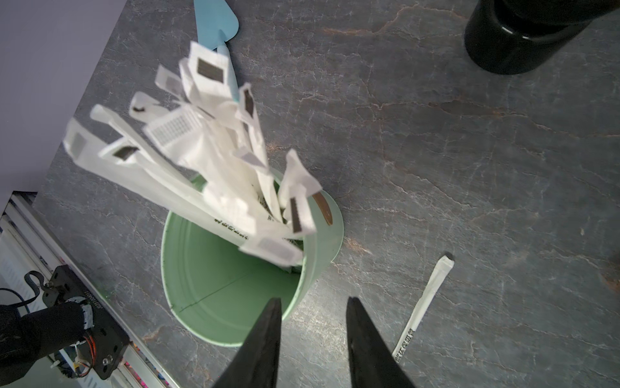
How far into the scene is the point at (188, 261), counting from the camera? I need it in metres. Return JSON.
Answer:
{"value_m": 0.161}
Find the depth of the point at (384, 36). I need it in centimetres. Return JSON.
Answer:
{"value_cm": 27.8}
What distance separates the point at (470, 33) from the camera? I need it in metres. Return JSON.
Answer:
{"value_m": 0.238}
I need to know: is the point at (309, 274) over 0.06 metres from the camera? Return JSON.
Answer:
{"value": true}
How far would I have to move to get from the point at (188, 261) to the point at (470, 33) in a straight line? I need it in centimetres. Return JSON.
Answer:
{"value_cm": 34.6}
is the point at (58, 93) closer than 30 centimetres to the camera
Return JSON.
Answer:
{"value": false}
